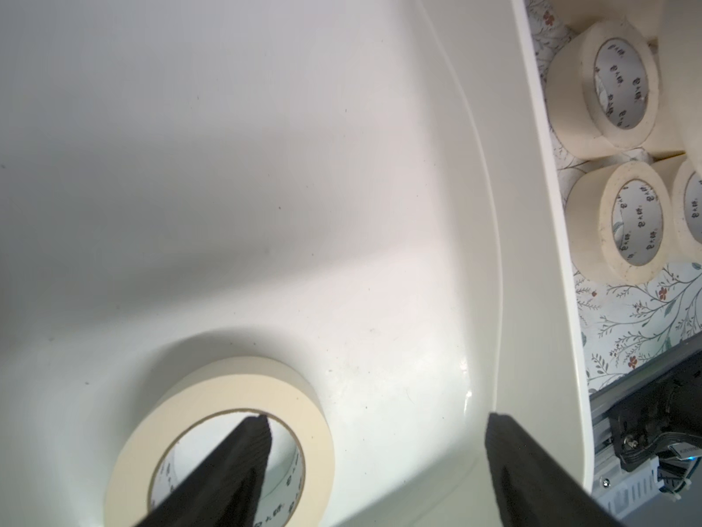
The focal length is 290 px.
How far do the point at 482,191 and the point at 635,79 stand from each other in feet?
0.791

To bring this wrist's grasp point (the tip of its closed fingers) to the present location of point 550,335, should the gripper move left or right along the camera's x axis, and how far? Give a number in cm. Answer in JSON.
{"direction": "right", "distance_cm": 12.4}

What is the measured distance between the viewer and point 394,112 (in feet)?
0.758

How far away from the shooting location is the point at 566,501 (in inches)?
2.26

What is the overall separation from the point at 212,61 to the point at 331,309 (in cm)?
17.3

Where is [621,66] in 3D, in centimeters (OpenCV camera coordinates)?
(26.9, -18.2, 27.1)

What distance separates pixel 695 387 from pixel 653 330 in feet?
0.238

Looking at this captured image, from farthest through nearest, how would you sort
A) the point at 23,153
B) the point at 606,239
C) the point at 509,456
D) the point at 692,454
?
the point at 692,454 → the point at 606,239 → the point at 23,153 → the point at 509,456

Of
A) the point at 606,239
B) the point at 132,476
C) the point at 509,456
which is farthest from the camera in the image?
the point at 606,239

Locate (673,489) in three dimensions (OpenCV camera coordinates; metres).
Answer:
(0.382, 0.250, 0.319)

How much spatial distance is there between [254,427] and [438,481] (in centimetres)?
21.7

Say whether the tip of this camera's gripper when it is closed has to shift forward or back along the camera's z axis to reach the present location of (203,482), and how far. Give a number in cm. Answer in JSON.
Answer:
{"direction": "back", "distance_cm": 2.6}

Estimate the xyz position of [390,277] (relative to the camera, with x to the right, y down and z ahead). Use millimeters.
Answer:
(32, 11, 231)

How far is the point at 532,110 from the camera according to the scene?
0.167m

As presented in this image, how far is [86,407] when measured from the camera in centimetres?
18.3

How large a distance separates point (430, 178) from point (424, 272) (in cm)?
7.3

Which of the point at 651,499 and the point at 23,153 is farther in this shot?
the point at 651,499

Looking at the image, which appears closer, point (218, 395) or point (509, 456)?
point (509, 456)

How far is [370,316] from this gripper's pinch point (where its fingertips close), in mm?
132

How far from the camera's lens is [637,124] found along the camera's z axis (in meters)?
0.275

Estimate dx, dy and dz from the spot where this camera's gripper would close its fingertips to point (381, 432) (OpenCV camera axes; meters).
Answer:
(0.017, 0.073, 0.134)

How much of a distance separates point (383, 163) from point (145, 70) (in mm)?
160

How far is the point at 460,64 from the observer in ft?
0.667

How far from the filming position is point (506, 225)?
0.197m

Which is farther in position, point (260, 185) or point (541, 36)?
point (541, 36)

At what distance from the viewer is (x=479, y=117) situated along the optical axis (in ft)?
0.649

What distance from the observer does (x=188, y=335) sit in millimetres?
197
